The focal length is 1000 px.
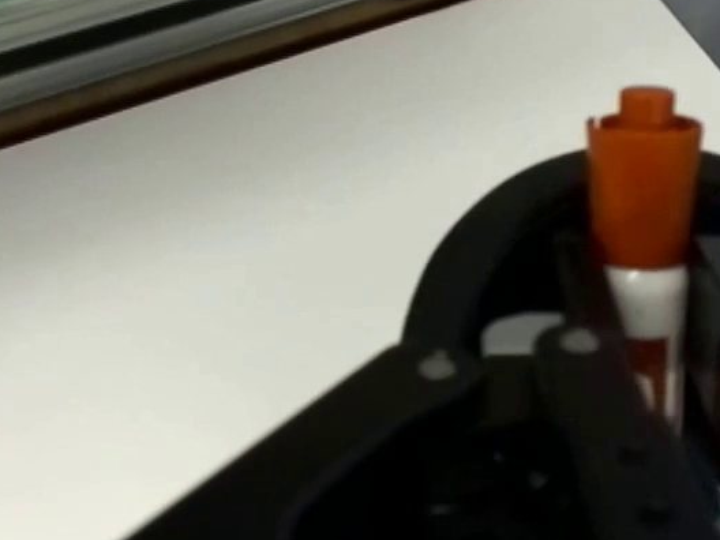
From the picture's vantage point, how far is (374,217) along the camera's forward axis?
268 millimetres

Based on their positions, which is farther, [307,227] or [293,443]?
[307,227]

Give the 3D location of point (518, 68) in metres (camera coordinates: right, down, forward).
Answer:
(0.048, -0.061, 0.298)

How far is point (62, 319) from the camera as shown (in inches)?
9.66

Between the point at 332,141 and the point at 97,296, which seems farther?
the point at 332,141

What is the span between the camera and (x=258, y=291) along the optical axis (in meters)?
0.254

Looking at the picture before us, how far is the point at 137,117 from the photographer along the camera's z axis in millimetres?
274

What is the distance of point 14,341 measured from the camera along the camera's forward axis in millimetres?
241

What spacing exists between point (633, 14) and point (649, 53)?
0.055 ft

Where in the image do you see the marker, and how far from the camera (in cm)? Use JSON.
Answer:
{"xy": [645, 192], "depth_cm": 15.9}

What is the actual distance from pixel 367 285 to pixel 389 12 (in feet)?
0.308

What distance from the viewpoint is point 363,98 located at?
0.939 ft

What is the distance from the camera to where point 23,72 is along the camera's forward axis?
25.9 cm

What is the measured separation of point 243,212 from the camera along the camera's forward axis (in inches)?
10.41

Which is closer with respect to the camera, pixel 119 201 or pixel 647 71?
pixel 119 201

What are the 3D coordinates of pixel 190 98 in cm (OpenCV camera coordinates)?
(-4.6, -4.8, 27.9)

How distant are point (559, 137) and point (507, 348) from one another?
150 millimetres
